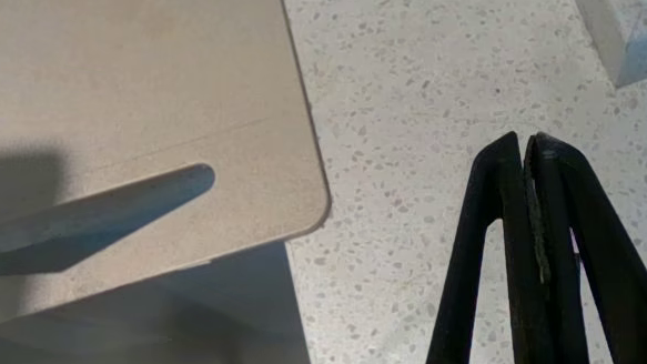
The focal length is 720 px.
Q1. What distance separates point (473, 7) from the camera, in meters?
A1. 0.346 meters

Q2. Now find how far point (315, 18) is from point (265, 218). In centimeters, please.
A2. 10.5 centimeters

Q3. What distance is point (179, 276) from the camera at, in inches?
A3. 14.0 inches

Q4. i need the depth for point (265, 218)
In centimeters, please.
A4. 33.4 centimeters

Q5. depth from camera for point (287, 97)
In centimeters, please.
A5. 35.2 centimeters

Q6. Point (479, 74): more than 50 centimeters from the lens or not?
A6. No

